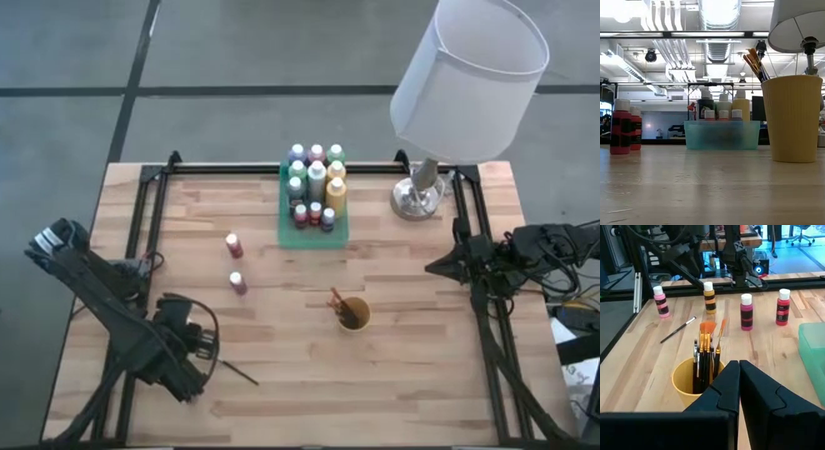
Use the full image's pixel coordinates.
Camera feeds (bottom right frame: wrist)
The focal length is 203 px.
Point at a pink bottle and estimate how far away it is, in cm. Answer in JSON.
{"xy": [659, 300], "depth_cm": 62.6}
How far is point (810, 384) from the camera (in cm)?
39.4
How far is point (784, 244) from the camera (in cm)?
470.2
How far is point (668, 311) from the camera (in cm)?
66.5
